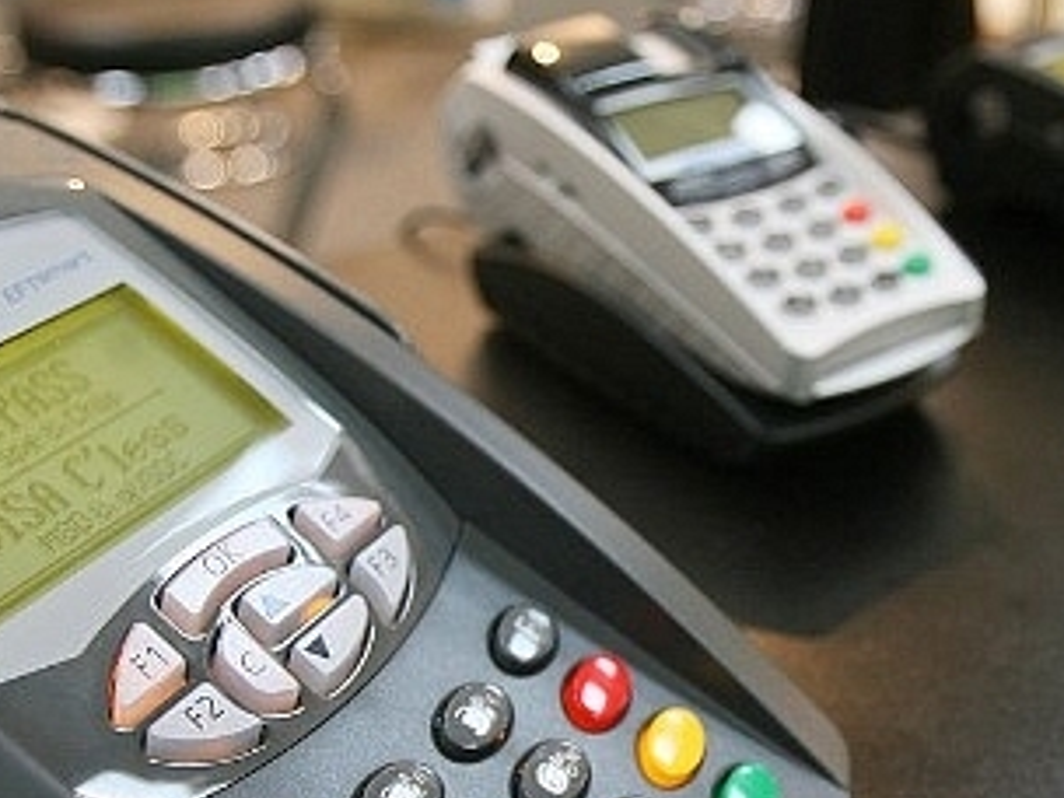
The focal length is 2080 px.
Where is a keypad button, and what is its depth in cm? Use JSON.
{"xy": [222, 575], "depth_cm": 32.4}
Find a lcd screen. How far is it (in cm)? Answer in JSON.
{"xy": [36, 453], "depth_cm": 32.4}
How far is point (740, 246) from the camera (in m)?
0.457
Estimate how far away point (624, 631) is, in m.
0.357
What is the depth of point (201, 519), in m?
0.332
